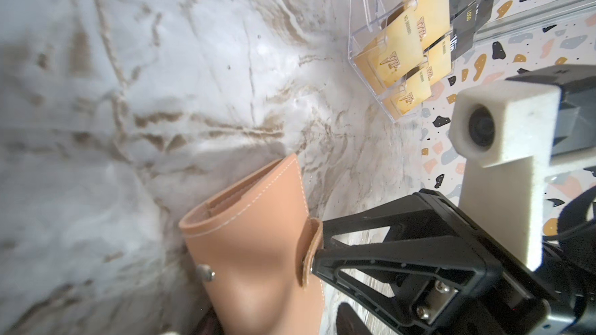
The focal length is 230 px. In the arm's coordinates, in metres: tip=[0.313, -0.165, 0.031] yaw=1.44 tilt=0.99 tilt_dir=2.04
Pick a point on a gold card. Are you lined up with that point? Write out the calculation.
Gold card: pixel (438, 67)
Spot straight below the gripper: (275, 321)
Gap right in the picture ~ 0.278 m
Gap up in the picture ~ 0.203 m
Picture right, in the arm's axes = (cos(yaw), sin(yaw)) = (cos(1.44), sin(1.44)) = (0.130, 0.991)
Picture up, in the arm's axes = (-sin(yaw), cos(yaw)) = (-0.991, 0.130)
Move = gap right * picture right + gap up * picture up = 0.278 * (0.130, 0.991) + 0.203 * (-0.991, 0.130) = (-0.165, 0.302) m
Target = tip + move = (0.313, -0.165) + (-0.165, 0.302) = (0.148, 0.137) m
Distance to move = sqrt((-0.165)**2 + 0.302**2) = 0.344 m
Lined up (within 0.02 m)? 0.344 >= 0.02, so no
